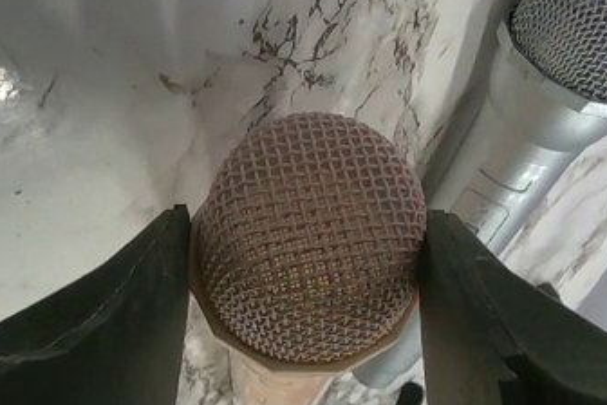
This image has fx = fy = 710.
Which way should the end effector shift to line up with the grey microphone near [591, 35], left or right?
Right
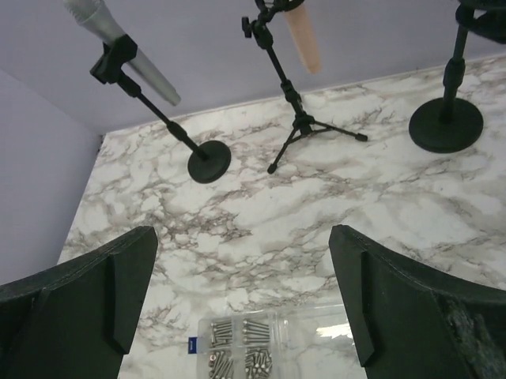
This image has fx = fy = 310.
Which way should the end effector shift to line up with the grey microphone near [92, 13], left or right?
Left
